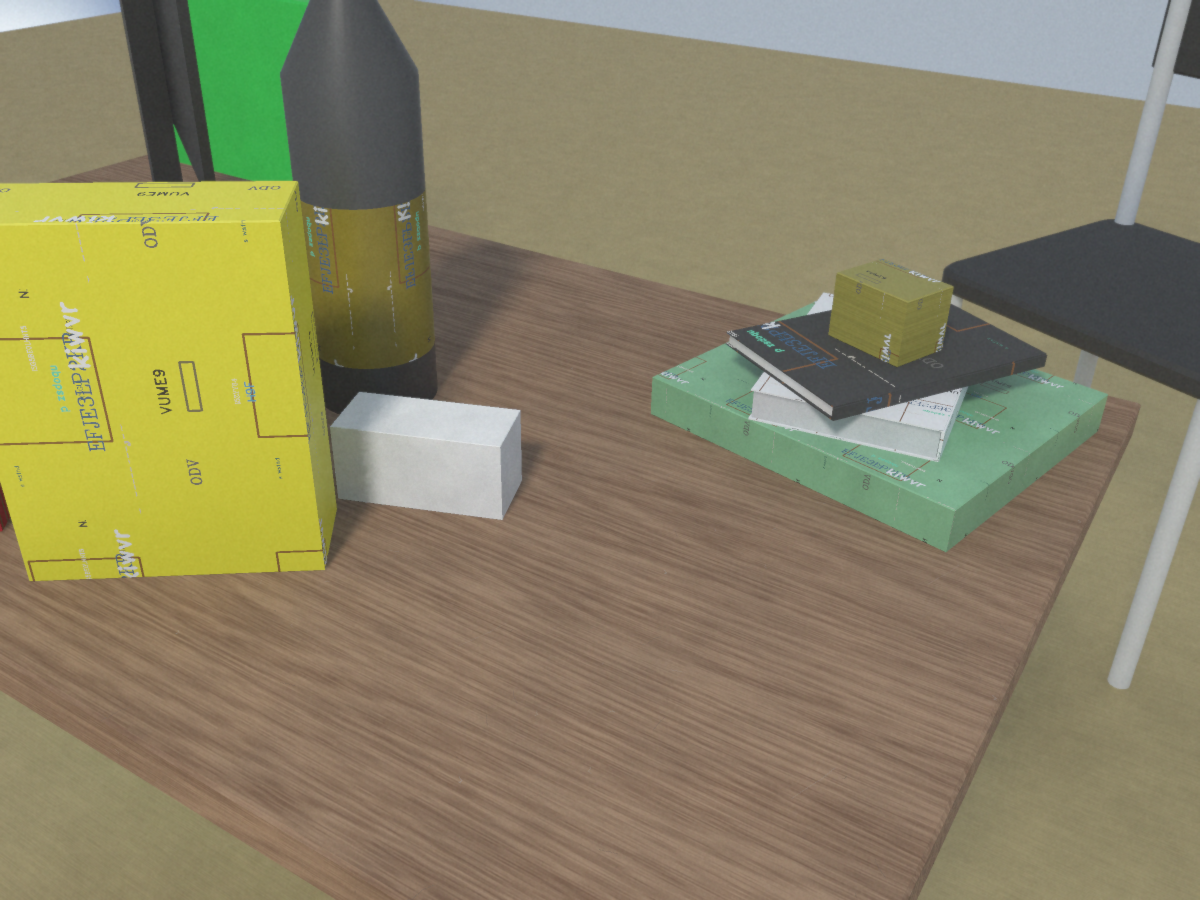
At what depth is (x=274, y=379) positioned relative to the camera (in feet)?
1.958

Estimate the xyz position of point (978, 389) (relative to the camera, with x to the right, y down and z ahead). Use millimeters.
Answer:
(268, -43, 807)

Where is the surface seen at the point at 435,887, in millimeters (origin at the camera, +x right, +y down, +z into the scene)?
(-69, 182, 475)

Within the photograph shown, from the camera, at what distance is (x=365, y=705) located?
567 mm

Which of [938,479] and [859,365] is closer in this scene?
[938,479]

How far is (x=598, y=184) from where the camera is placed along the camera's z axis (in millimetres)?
3365

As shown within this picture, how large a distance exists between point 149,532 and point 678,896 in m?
0.357

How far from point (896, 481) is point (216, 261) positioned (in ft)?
1.348

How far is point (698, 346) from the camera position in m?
0.933

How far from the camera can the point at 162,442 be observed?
61.0 centimetres

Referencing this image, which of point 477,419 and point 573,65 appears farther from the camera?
point 573,65

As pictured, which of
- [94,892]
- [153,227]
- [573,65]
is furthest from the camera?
[573,65]

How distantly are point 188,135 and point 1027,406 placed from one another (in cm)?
68.7

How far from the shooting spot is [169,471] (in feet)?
2.030

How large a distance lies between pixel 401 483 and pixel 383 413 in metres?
0.046

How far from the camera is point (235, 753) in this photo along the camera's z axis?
53.7 cm

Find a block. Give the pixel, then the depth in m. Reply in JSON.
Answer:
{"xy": [428, 454], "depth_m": 0.696}

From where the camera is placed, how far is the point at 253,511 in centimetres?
63.7
